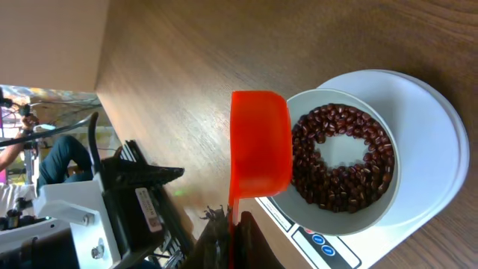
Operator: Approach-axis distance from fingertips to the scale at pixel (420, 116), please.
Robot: Still 10.5 cm.
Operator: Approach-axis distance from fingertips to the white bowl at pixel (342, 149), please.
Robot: Still 12.9 cm.
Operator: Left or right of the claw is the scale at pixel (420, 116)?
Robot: right
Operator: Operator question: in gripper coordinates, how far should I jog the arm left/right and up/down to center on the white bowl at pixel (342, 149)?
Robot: The gripper should go 9.8 cm to the right and 3.6 cm down.
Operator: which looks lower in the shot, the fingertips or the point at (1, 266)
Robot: The point at (1, 266) is lower in the shot.
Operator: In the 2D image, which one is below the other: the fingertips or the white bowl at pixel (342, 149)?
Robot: In the 2D image, the fingertips are below the white bowl at pixel (342, 149).
